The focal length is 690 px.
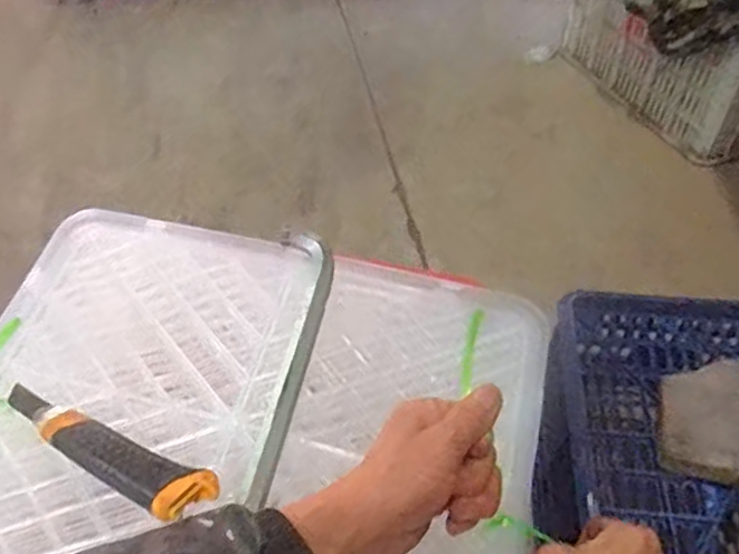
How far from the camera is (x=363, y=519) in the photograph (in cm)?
38.5

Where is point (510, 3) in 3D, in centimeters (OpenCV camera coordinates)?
(33.6, -65.4, 166.3)

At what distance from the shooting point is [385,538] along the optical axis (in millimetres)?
388

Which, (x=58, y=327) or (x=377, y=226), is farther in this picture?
(x=377, y=226)

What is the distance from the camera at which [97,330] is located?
549mm

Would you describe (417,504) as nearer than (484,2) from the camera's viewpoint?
Yes

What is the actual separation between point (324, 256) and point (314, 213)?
71.6cm

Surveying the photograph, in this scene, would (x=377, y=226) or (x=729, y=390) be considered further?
(x=377, y=226)

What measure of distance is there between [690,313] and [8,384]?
2.513 ft

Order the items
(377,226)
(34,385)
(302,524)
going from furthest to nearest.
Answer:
1. (377,226)
2. (34,385)
3. (302,524)

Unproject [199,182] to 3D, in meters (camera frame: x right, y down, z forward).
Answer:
(-0.323, -0.180, 1.293)

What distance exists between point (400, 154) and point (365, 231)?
0.614ft

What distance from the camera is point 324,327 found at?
56.0 cm

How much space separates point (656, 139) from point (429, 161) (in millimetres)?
438

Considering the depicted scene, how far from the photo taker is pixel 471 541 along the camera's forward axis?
0.452 metres

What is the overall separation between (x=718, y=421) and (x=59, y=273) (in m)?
0.656

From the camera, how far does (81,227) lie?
0.586 m

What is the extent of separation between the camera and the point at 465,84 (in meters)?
1.479

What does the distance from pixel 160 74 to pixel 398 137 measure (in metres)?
0.615

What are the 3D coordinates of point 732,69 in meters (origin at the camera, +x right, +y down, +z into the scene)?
(0.620, -0.354, 1.205)

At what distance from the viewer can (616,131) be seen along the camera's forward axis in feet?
4.500

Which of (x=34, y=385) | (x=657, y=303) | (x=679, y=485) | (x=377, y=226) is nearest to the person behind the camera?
(x=34, y=385)

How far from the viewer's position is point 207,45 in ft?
5.343
